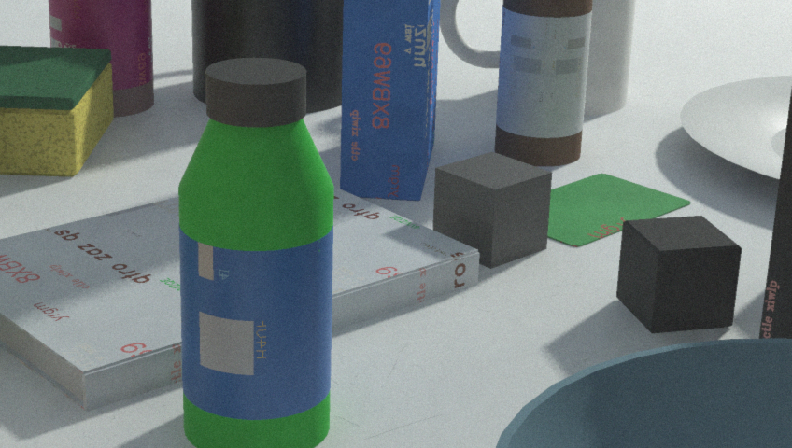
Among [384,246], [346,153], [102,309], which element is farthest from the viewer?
[346,153]

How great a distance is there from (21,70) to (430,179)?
207 mm

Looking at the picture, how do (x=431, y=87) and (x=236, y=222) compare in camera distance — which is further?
(x=431, y=87)

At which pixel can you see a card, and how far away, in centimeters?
[603, 208], 69.2 centimeters

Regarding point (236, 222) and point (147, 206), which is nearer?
point (236, 222)

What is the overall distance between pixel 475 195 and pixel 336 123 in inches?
7.81

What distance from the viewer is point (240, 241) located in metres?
0.445

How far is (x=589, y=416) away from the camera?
43.0 centimetres

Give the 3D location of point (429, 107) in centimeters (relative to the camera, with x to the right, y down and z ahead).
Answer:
(1.6, -5.5, 71.5)

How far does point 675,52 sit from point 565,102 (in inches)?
9.98

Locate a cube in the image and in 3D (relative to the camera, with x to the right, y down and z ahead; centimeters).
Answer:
(678, 273), at (10.5, 1.9, 56.2)

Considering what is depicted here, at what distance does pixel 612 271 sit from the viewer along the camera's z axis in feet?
2.052

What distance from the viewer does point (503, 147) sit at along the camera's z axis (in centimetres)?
75.4

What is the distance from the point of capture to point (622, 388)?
439 millimetres

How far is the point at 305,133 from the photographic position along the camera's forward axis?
0.455 meters

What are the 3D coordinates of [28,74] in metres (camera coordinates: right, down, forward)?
(-0.178, -0.073, 0.732)

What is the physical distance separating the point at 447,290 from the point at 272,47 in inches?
9.86

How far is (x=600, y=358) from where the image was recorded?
54.8 centimetres

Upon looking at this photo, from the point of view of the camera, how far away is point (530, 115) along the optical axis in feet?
2.424
